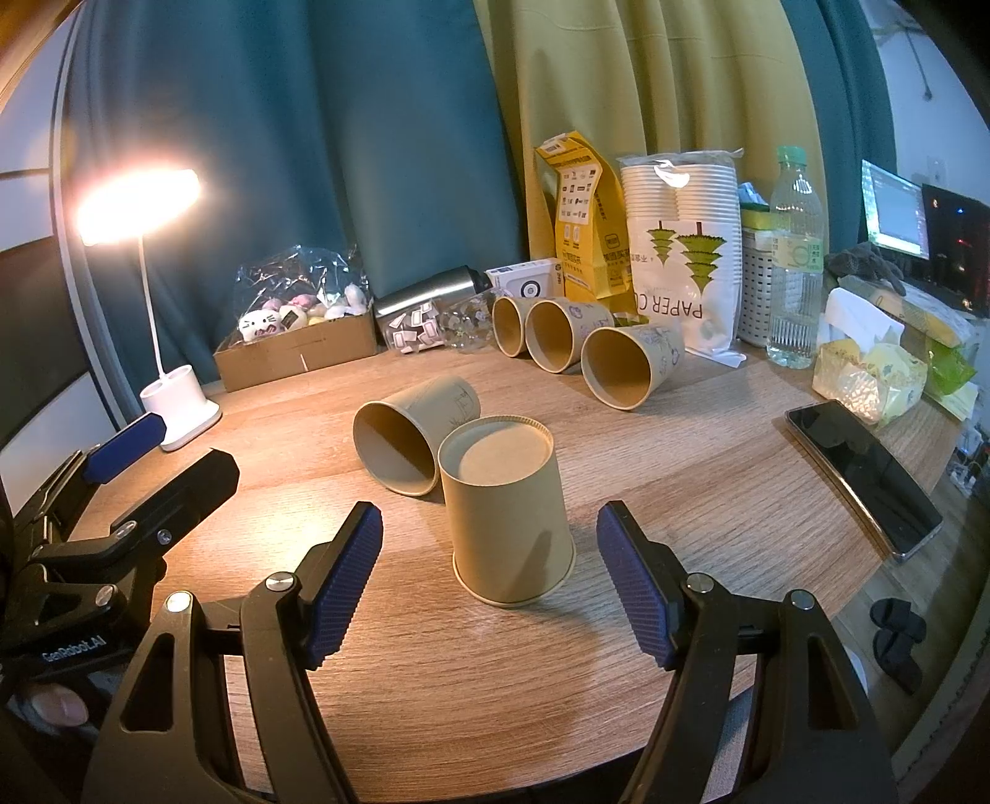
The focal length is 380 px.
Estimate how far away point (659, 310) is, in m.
0.396
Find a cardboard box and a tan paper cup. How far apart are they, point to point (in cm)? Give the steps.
Cardboard box: at (325, 344), depth ≈ 49.6 cm
Tan paper cup: at (513, 545), depth ≈ 15.9 cm
Gap across the image ≈ 28.4 cm
Depth gap = 49.6 - 15.9 = 33.7 cm
Straight-line distance = √(gap across the image² + depth gap²) = √(28.4² + 33.7²) = 44.1 cm
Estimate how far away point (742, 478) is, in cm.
21.6
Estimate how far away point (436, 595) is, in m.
0.187
